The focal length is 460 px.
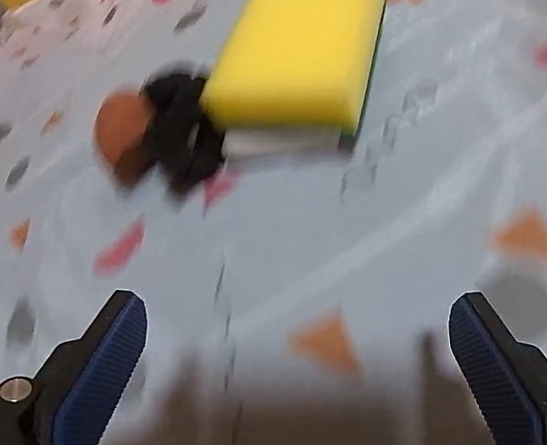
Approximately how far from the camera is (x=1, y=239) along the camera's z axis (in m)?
0.307

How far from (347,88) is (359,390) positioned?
117 millimetres

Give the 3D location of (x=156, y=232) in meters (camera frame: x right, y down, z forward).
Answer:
(-0.062, 0.006, 0.238)

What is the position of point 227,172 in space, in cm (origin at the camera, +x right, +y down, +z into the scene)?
(-2.4, -2.6, 23.8)

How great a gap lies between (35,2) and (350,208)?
816 mm

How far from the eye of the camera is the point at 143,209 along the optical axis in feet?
0.828

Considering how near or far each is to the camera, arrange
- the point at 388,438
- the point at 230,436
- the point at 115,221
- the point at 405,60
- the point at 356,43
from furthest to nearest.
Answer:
the point at 115,221, the point at 405,60, the point at 356,43, the point at 230,436, the point at 388,438

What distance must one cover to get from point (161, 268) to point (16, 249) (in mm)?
143

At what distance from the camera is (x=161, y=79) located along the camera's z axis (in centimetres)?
21.8

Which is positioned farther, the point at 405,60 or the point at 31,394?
the point at 405,60

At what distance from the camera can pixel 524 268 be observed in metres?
0.146

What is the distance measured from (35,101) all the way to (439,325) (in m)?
0.504

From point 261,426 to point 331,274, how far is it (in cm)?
6.6

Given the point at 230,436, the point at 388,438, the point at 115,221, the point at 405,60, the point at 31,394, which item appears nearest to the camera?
the point at 31,394

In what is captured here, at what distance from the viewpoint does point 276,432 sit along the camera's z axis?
15.6 centimetres

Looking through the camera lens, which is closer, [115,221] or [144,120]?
[144,120]

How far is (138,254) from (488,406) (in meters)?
0.192

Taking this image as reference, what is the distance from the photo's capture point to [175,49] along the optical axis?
0.336 metres

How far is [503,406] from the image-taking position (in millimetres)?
79

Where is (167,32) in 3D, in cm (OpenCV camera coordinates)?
(-9.3, -16.1, 36.2)

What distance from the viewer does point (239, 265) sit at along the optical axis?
0.205 metres

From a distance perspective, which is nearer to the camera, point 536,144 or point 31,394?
point 31,394

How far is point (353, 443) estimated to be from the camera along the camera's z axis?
0.143m
